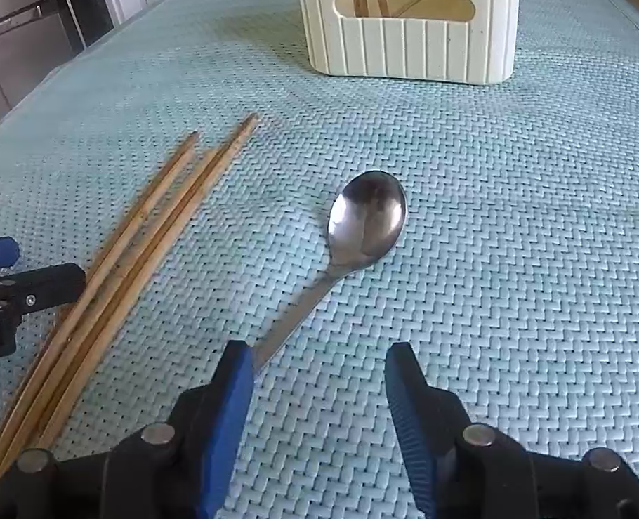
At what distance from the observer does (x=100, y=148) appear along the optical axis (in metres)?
0.295

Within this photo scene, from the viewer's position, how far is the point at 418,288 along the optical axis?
17.8 cm

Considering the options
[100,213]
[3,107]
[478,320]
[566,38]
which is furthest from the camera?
[3,107]

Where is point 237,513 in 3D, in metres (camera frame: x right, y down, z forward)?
(-0.027, 0.085, 0.125)

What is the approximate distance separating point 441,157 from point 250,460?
18.2 cm

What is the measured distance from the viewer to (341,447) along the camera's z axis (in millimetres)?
138

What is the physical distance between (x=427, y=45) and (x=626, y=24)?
33.9cm

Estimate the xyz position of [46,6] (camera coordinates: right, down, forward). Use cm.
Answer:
(-65.8, -59.7, 75.0)

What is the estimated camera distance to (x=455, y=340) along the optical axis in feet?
0.525

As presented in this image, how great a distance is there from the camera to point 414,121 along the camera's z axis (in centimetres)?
24.8

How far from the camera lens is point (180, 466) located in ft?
0.238

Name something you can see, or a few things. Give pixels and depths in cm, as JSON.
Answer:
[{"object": "metal spoon", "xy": [370, 215], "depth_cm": 18.0}]

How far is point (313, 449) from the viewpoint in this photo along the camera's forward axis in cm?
13.9

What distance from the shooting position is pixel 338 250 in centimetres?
18.9

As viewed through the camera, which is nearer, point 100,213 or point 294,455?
point 294,455

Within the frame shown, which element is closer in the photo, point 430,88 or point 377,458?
point 377,458

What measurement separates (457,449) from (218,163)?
8.61 inches

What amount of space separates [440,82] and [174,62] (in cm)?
26.2
